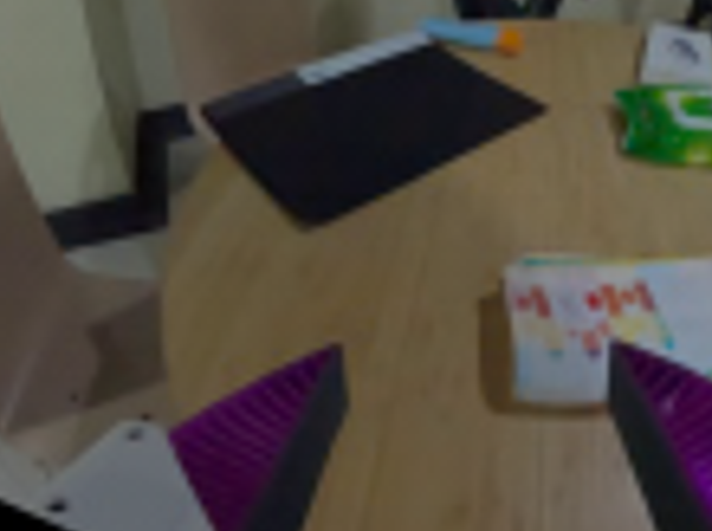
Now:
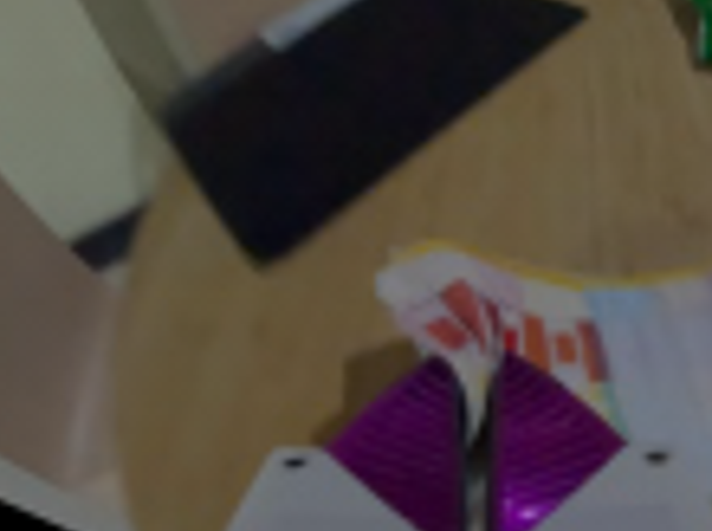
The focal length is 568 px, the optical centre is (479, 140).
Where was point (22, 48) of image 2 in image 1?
[17, 26]
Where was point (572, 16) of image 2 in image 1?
[537, 108]
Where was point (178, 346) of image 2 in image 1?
[228, 273]
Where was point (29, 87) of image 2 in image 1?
[12, 64]
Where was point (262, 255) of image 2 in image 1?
[307, 221]
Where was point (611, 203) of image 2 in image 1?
[556, 225]
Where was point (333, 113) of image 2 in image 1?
[359, 139]
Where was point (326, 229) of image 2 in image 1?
[355, 213]
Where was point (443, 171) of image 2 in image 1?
[441, 190]
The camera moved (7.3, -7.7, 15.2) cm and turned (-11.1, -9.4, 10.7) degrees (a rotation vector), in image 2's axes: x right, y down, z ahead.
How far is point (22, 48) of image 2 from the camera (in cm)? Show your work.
Match in image 1: (17, 26)
Lens distortion: too large to triangulate
Estimated depth ≈ 105.8 cm
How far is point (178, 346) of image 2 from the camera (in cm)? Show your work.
Match in image 1: (228, 273)
Lens distortion: too large to triangulate
Estimated depth ≈ 29.6 cm
